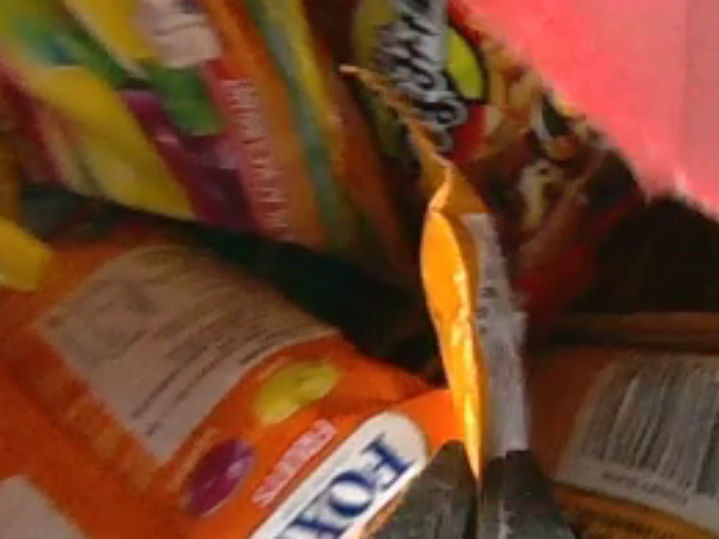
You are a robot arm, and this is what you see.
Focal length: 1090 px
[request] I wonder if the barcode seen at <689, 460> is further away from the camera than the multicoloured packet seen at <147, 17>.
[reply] no
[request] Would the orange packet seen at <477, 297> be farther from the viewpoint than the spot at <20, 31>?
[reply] no
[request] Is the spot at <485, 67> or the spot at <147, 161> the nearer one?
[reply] the spot at <485, 67>
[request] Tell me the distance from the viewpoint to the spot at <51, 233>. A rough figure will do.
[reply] 28 cm
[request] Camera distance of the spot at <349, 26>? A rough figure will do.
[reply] 23 cm
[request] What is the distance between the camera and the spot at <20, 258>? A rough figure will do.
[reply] 27 cm
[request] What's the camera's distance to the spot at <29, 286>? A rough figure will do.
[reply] 27 cm
